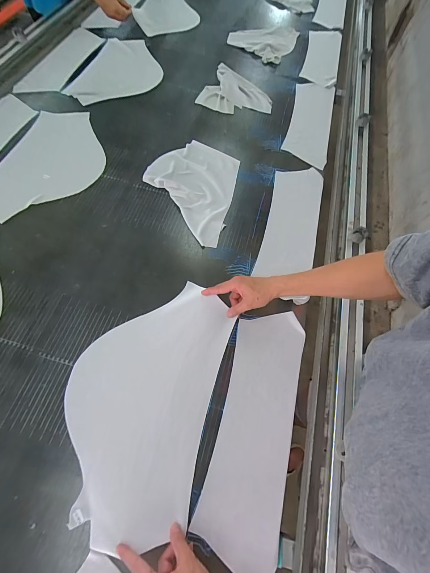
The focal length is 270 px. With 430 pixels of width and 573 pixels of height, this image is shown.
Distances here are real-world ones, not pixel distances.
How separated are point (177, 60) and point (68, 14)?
475 millimetres

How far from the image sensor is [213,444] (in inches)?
20.83

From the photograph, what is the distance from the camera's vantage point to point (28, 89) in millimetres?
930

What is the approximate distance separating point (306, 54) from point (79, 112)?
3.377 ft

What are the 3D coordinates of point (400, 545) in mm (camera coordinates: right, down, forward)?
(166, 232, 244)

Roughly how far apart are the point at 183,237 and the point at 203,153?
1.038 ft

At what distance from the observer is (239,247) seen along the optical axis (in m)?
0.718

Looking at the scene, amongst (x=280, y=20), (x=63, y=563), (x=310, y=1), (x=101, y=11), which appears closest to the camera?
(x=63, y=563)

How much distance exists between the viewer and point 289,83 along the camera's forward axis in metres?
1.076

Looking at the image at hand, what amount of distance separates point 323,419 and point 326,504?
0.450 ft

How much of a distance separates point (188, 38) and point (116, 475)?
1.486 metres

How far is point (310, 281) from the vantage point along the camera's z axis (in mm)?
514

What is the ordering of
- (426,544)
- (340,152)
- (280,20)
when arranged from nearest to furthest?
(426,544) → (340,152) → (280,20)

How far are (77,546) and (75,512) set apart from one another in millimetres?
48

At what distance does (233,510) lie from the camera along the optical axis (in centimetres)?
48.5

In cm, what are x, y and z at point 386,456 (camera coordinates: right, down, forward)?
(18.3, 18.2, 29.1)

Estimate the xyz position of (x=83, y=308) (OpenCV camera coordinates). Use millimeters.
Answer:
(-301, 49, 623)

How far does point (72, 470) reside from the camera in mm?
499

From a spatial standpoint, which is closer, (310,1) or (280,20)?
(280,20)

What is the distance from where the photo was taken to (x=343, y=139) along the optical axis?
0.939 metres

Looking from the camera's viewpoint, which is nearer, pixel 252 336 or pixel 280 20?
pixel 252 336

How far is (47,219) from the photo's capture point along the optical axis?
70.8cm
